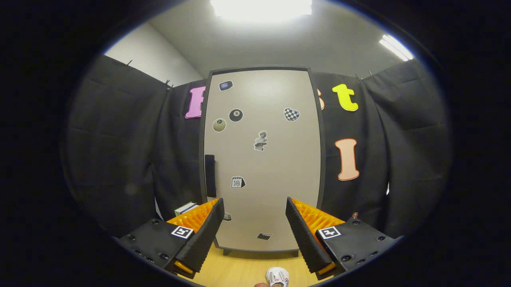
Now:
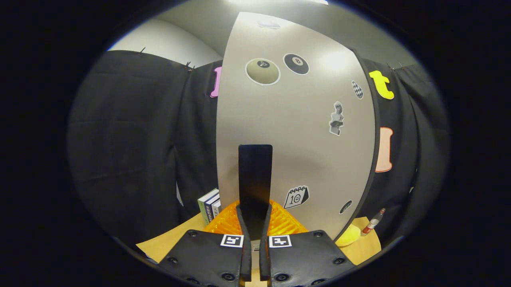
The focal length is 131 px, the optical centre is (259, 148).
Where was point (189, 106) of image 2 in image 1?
[166, 125]
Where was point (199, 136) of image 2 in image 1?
[174, 154]
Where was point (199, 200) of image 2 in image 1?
[176, 211]
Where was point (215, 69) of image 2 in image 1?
[191, 90]
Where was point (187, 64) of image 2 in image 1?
[167, 83]
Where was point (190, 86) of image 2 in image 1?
[167, 105]
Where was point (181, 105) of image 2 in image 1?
[159, 124]
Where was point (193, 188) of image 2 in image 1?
[170, 202]
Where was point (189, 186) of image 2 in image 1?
[166, 200]
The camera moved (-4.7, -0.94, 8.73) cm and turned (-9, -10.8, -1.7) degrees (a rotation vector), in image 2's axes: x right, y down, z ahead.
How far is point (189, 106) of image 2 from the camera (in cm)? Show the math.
In image 1: (166, 125)
Lens distortion: too large to triangulate
Depth ≈ 86.2 cm
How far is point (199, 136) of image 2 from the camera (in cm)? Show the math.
In image 1: (174, 154)
Lens distortion: too large to triangulate
Depth ≈ 84.4 cm
